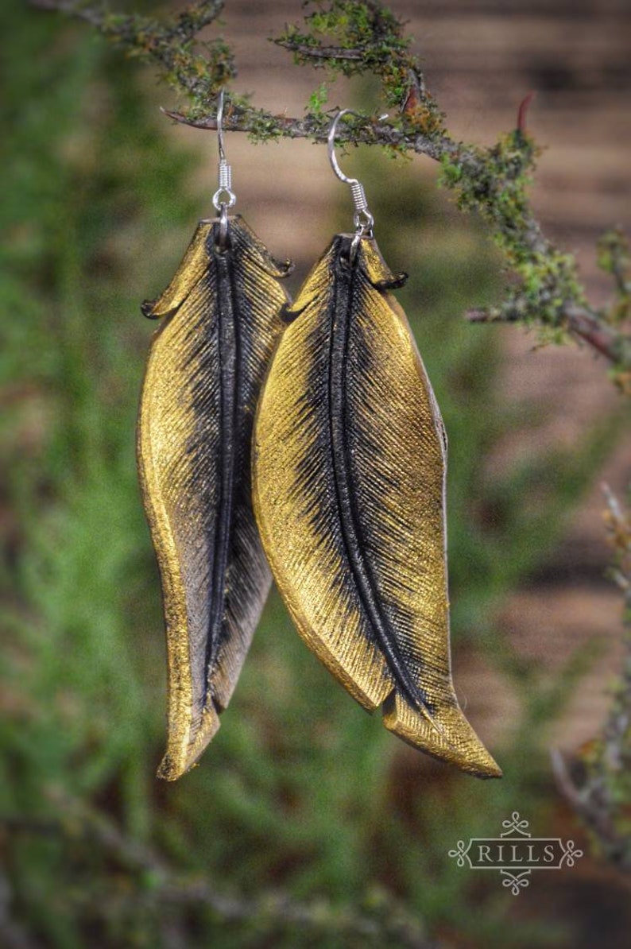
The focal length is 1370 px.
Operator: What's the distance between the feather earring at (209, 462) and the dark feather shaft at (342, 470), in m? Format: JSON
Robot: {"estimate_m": 0.019}
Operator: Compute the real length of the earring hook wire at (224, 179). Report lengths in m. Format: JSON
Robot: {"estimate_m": 0.023}
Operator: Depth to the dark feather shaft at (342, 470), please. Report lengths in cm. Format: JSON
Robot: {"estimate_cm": 19.6}
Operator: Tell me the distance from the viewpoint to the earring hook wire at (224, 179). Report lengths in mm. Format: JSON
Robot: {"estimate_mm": 201}
